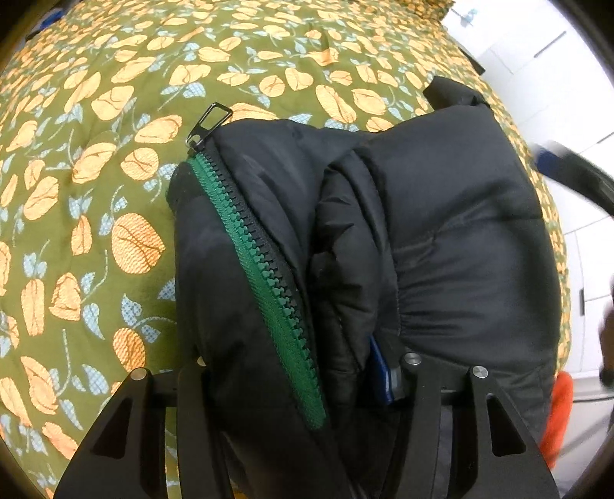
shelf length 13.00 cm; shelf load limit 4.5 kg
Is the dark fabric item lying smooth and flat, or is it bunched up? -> It is bunched up with deep creases.
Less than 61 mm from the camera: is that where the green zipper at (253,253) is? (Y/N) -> N.
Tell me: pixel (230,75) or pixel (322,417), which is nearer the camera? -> Pixel (322,417).
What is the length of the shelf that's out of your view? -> 13.00 cm
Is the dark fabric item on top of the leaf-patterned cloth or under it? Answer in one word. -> On
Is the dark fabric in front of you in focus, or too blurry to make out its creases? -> It is in focus, and its creases are clear.
